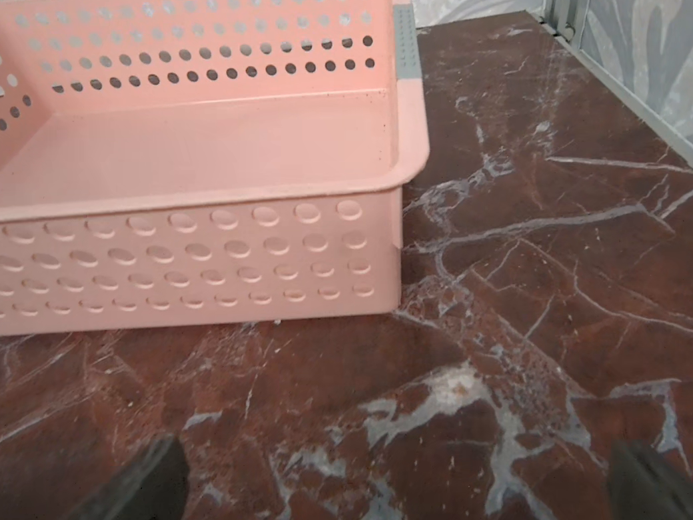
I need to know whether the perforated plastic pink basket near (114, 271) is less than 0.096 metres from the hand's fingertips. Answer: no
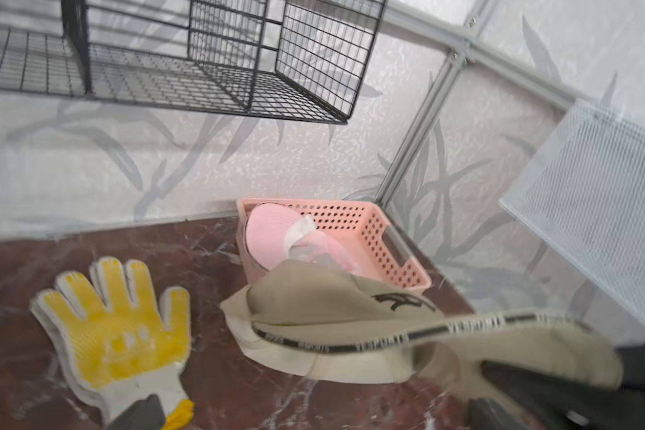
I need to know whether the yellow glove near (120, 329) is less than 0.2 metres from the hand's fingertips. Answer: no
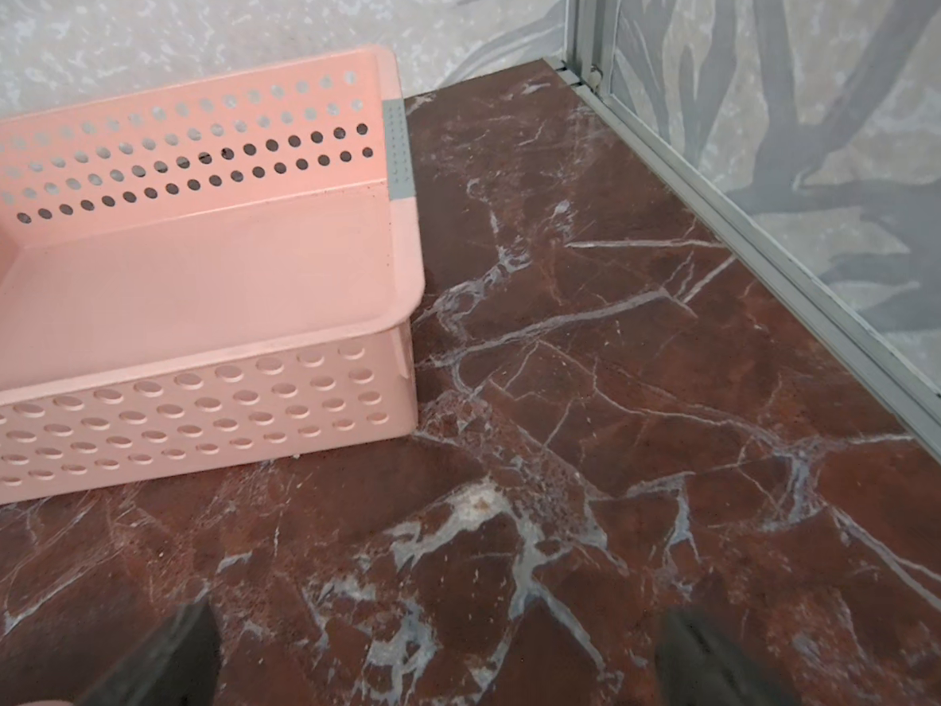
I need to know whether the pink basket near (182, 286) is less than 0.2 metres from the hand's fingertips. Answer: no
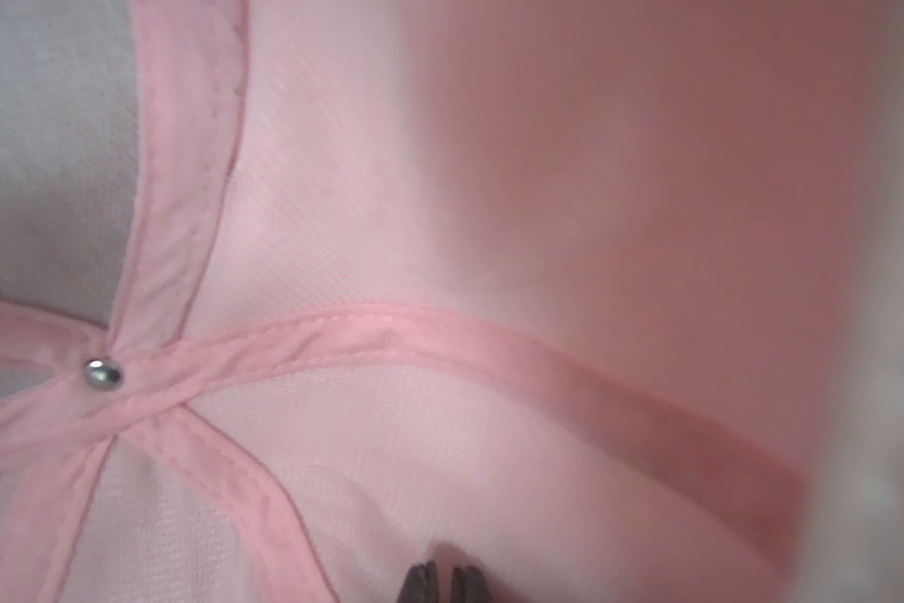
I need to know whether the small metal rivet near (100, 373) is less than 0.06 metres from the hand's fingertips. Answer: no
